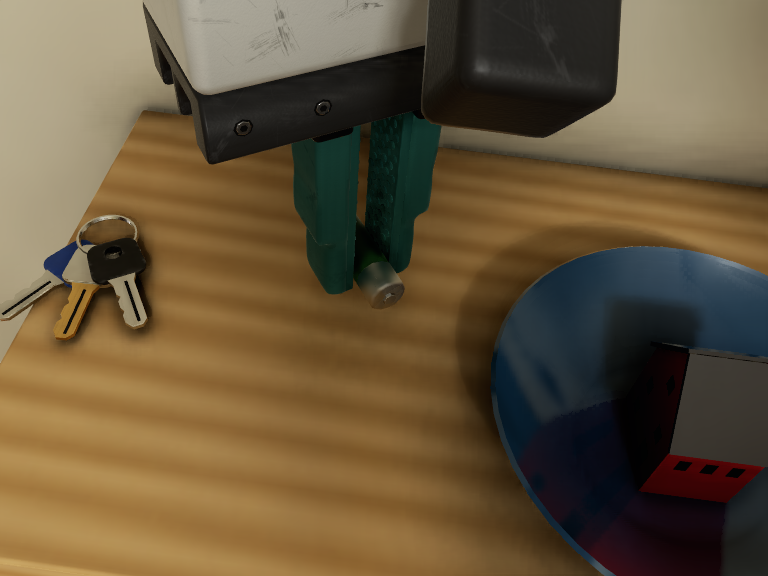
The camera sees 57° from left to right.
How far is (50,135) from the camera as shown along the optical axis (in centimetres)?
40.5

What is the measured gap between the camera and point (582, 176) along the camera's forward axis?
1.213 feet

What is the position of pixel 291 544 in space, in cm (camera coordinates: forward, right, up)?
(23.7, -3.1, -8.6)

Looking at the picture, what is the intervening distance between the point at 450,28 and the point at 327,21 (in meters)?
0.064

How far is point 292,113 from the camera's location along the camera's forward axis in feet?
0.562

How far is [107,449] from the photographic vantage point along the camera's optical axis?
0.255 m

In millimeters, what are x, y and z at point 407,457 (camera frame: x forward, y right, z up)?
(261, 9, -63)

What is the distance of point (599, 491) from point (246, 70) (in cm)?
18.9

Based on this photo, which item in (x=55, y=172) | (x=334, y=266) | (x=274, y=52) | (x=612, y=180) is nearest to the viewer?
(x=274, y=52)

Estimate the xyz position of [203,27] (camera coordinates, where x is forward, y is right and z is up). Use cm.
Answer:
(14.4, -3.7, 5.3)

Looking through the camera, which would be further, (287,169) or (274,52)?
(287,169)

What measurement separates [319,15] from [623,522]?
0.191 meters

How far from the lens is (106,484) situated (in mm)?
247

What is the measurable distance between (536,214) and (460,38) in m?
0.261

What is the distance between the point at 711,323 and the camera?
0.941 feet

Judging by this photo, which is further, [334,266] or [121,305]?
[121,305]

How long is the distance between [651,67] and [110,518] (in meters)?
0.298

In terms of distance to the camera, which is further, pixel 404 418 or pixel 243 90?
pixel 404 418

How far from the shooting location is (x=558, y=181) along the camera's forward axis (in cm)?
36.6

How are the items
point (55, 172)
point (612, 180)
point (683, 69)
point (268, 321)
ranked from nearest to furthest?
point (268, 321), point (683, 69), point (612, 180), point (55, 172)

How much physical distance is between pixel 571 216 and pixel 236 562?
0.732 feet

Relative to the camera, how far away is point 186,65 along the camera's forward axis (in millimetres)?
153

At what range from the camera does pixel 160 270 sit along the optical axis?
310 mm
